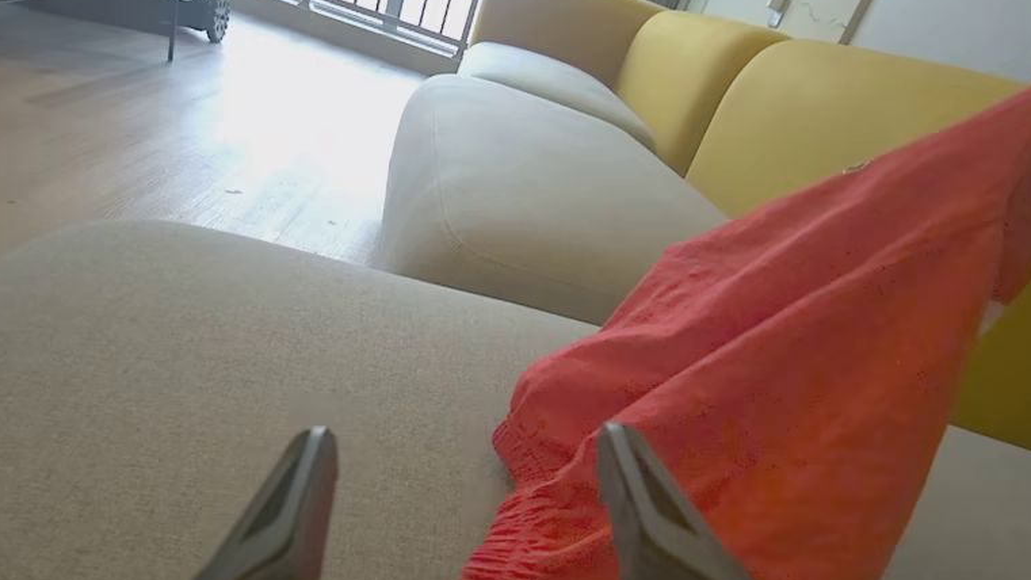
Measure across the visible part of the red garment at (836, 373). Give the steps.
Actual size ≈ 14.4 cm
Edges: (653, 269), (941, 434)
Apparent size = √((941 − 653)² + (434 − 269)²) = 332 px
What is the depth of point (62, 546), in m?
0.220
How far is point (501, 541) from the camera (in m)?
0.231
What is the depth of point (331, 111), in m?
2.198
